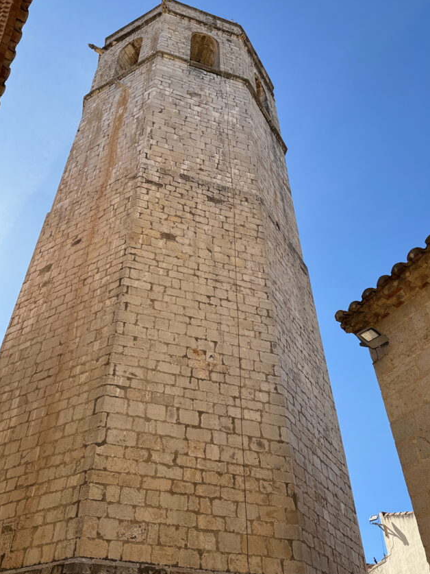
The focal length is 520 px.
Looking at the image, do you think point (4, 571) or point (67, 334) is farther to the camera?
point (67, 334)

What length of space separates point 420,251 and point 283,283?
4.09 m

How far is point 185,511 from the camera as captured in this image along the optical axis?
5131 mm

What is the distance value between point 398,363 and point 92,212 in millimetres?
5693

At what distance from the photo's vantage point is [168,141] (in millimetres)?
9242

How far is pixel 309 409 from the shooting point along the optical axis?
24.2ft

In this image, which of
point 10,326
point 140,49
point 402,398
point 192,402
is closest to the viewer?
point 402,398

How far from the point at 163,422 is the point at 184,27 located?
10.8 m

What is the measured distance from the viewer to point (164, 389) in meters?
5.94

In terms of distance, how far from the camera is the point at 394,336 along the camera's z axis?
4.79m

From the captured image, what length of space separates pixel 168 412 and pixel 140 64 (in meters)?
8.65

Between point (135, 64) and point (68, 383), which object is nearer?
point (68, 383)

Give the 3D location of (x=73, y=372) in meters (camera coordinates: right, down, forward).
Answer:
(-1.71, 1.04, 6.22)

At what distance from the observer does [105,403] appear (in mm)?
5562

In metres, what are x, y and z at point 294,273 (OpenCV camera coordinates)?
(1.47, -0.24, 9.66)

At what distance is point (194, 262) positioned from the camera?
296 inches

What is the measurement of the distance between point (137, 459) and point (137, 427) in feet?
1.18

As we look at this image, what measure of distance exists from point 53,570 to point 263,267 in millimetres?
5072

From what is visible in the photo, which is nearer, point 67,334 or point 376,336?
point 376,336

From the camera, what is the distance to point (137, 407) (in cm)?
566

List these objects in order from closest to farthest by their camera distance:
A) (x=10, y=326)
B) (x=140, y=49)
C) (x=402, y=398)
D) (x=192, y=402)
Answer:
(x=402, y=398)
(x=192, y=402)
(x=10, y=326)
(x=140, y=49)

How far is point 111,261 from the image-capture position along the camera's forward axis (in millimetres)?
7284

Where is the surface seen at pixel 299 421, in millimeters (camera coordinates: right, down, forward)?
(1114, 1770, 6792)
